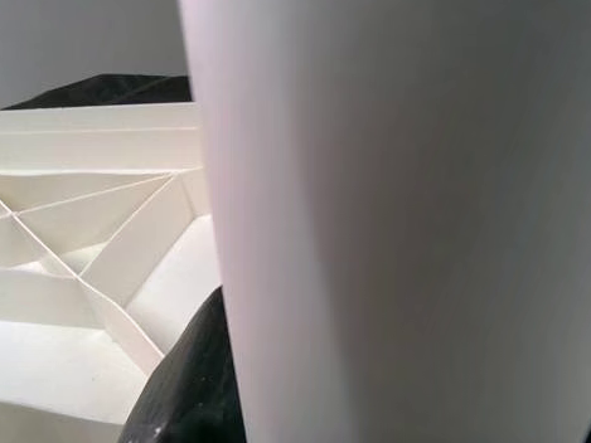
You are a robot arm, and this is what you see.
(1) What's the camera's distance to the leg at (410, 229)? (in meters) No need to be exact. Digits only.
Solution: 0.05
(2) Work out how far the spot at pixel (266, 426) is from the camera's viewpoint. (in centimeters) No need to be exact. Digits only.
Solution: 6
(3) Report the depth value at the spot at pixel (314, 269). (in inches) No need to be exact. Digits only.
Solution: 2
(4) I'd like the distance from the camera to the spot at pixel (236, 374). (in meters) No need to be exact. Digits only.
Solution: 0.06
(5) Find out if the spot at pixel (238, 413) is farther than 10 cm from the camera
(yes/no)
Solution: no
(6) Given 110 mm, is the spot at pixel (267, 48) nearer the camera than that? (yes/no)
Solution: yes
